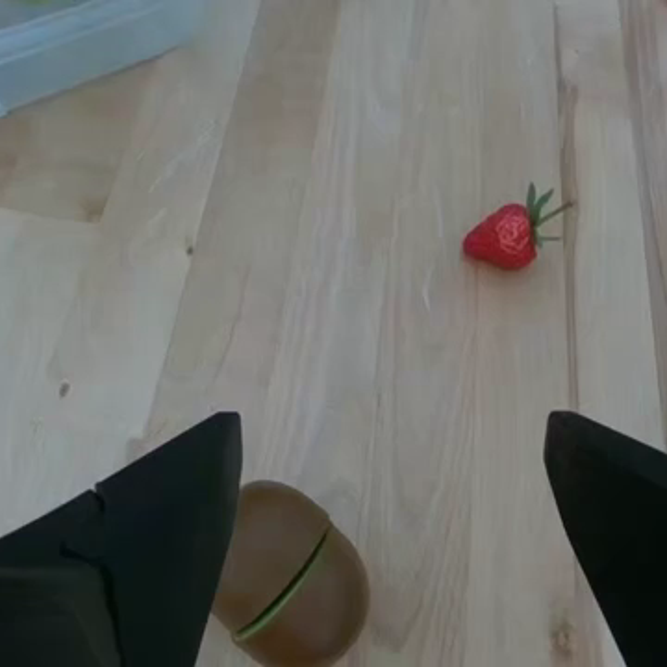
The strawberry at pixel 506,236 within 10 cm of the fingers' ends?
no
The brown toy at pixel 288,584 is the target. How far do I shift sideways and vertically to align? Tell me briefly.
About 2.9 cm to the left and 8.4 cm down.
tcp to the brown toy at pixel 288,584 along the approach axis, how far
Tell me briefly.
5.7 cm along the approach axis.
